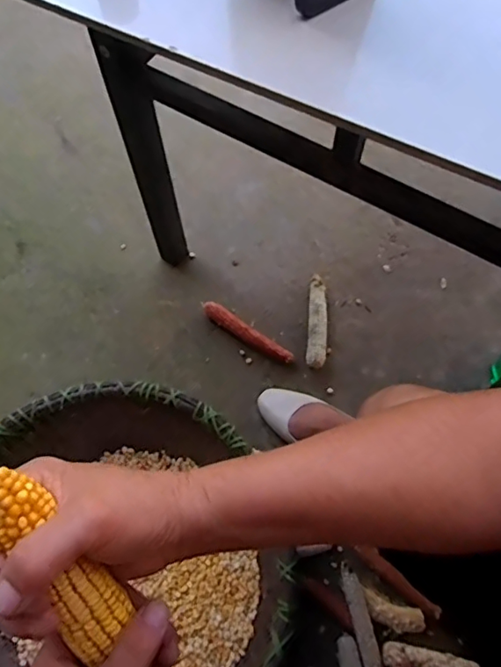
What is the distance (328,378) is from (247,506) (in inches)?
24.62

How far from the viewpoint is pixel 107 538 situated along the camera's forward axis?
24.2 cm

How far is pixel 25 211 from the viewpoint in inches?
42.00

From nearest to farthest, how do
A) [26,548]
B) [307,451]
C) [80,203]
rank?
[26,548] → [307,451] → [80,203]

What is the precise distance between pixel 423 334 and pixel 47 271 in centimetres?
70.5

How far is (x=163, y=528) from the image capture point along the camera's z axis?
0.876 feet

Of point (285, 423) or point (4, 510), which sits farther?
point (285, 423)

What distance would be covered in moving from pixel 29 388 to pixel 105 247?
0.986ft

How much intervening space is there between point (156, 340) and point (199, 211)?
11.12 inches

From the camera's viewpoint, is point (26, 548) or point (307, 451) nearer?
point (26, 548)

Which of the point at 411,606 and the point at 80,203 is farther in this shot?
the point at 80,203

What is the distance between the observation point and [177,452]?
826 millimetres

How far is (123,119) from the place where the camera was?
2.305 ft

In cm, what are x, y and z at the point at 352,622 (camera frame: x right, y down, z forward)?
(14.1, 40.1, 72.9)

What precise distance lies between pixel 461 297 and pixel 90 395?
658 mm

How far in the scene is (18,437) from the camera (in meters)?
0.772

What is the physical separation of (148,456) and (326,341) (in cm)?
35.0

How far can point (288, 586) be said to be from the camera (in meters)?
0.658

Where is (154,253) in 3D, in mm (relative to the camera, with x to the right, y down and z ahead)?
(-183, -153, 999)

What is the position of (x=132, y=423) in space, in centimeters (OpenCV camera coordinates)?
(-18.3, 13.9, 81.4)

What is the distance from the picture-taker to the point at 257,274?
0.982 metres

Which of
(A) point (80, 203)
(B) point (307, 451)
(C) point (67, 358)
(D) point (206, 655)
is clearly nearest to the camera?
(B) point (307, 451)

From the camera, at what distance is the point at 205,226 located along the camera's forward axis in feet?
3.332
